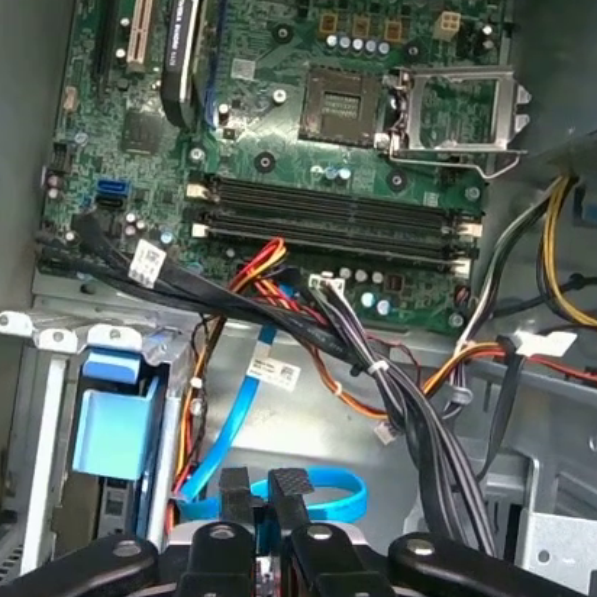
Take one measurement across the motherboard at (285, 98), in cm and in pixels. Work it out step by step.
Real span ≈ 24.1 cm
Endpoints: (67, 66), (492, 130)
Apparent span = √((492 - 67)² + (130 - 66)²) = 430 px
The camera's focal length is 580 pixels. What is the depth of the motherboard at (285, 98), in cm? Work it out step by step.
Distance = focal length × real span / apparent span = 580 × 24.1 / 430 = 32.5 cm
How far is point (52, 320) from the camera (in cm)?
21.5
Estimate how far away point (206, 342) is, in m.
0.27
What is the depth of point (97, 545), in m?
0.11
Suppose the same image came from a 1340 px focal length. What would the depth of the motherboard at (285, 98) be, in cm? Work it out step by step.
Distance = focal length × real span / apparent span = 1340 × 24.1 / 430 = 75.1 cm
